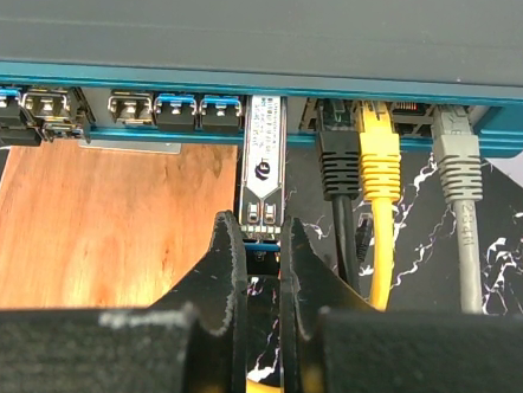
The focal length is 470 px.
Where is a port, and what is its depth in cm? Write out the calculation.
Pixel: (220, 109)
Endpoints: (200, 114), (241, 114)
Span in the image = 241 - 200 = 41 px
Actual span: about 1.3 cm
Distance = focal length * actual span / span in the image = 470 * 1.3 / 41 = 14.9 cm
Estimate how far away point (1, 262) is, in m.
0.406
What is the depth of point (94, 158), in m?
0.457
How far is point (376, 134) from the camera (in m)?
0.155
